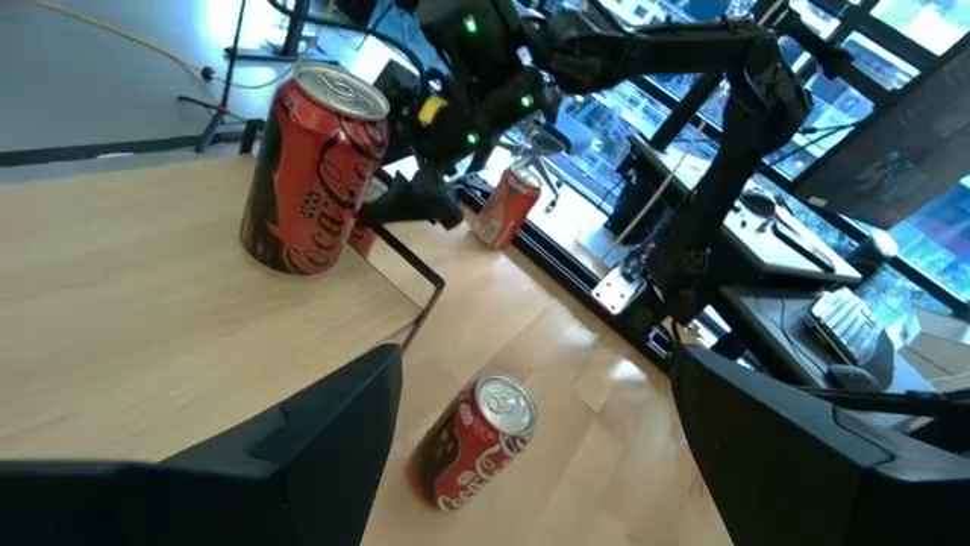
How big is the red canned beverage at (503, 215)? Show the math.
Real size ≈ 12.3 cm
Endpoints: (487, 243), (528, 172)
Apparent size = √((528 − 487)² + (243 − 172)²) = 82 px
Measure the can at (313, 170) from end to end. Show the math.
Real size ≈ 12.8 cm
Endpoints: (281, 270), (346, 72)
Apparent size = √((346 − 281)² + (270 − 72)²) = 208 px
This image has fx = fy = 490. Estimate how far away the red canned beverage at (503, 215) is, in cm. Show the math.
Distance = focal length × real size ÷ apparent size = 490 × 12.3 ÷ 82 = 73.5 cm
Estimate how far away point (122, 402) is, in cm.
21.7
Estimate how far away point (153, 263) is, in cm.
27.6
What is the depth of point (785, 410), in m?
0.072
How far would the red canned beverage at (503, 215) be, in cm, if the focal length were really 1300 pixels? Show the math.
Distance = focal length × real size ÷ apparent size = 1300 × 12.3 ÷ 82 = 195.0 cm
